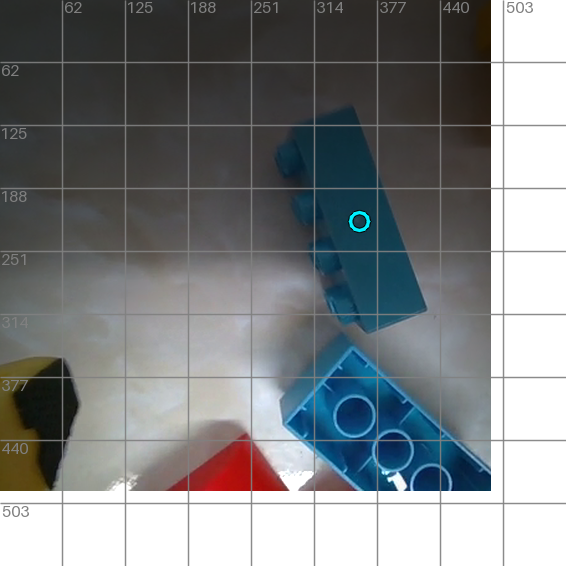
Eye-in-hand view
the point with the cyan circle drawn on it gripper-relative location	right by 19 mm; up by 7 mm; forward by 55 mm
